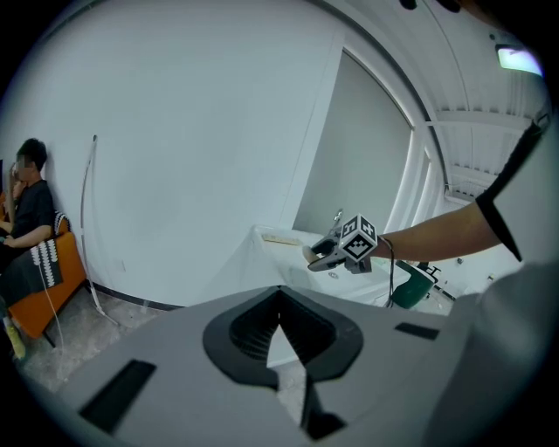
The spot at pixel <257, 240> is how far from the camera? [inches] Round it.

around 24 in

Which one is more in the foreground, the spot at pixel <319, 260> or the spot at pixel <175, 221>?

the spot at pixel <319, 260>

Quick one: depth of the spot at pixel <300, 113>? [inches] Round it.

around 23 in

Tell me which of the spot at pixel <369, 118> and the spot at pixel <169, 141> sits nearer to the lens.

the spot at pixel <169, 141>

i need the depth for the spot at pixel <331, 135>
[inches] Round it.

around 33 in

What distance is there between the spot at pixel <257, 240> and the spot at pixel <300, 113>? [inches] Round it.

around 28 in

